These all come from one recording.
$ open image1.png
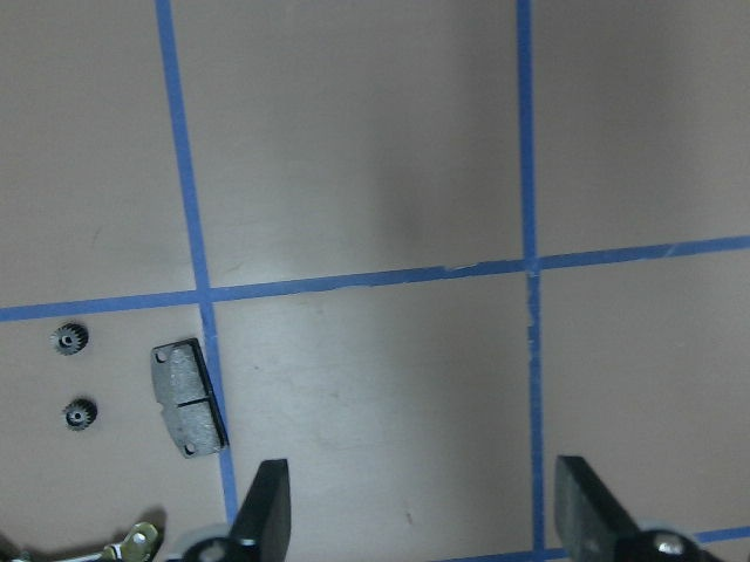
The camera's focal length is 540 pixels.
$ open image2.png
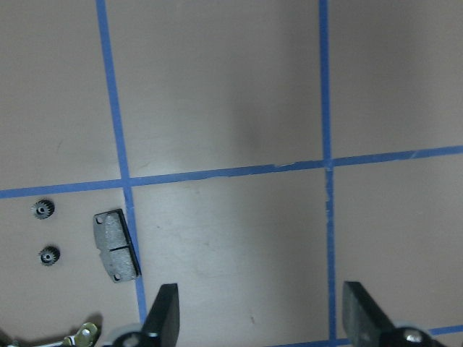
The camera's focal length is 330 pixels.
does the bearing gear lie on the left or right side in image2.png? Left
